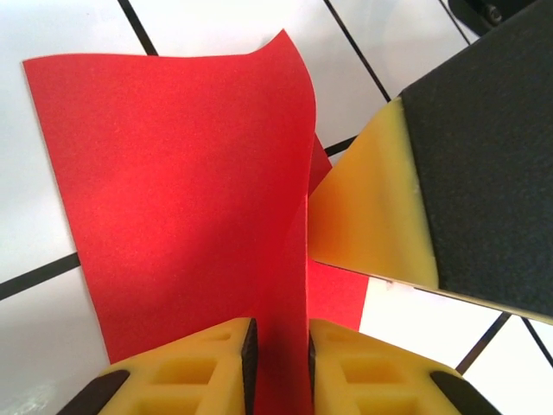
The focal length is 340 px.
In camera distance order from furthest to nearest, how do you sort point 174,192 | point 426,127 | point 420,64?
point 420,64
point 174,192
point 426,127

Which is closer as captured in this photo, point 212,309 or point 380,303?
point 212,309

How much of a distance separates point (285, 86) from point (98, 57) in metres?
0.071

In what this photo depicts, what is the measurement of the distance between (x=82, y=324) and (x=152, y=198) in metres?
0.040

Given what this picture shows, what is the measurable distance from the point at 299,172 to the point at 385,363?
0.257 ft

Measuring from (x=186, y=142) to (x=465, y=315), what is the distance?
13.2 cm

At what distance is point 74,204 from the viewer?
0.097 meters

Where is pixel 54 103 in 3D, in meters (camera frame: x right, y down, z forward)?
(-0.068, -0.033, 0.104)

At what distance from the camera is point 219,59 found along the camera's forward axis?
0.135 meters

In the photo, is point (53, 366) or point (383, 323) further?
point (383, 323)

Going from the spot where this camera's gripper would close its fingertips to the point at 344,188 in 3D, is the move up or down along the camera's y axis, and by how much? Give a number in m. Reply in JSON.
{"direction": "up", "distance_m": 0.039}

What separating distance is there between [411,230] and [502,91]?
0.026 metres

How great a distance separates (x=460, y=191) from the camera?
55 mm

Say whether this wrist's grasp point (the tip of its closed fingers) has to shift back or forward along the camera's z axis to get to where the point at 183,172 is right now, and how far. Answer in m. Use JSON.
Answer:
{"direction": "forward", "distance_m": 0.020}

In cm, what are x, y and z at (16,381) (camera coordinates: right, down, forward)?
(-6.1, 4.1, 8.0)

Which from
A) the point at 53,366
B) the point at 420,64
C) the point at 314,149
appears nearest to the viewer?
the point at 53,366

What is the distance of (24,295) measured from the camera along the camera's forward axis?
0.086 meters

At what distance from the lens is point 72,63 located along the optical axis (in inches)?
4.36

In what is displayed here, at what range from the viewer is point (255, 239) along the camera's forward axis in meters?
0.116

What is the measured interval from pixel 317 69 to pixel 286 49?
0.017m

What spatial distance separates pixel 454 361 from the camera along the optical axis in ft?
0.435

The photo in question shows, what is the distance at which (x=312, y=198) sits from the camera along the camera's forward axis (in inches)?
3.61

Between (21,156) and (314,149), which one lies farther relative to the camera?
(314,149)

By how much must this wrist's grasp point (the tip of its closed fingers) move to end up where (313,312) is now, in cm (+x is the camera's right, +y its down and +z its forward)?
(1.1, 0.0, 2.0)

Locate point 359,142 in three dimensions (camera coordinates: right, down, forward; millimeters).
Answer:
(18, -14, 74)

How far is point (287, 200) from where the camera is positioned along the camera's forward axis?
125 mm

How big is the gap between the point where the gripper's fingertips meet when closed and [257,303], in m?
0.016
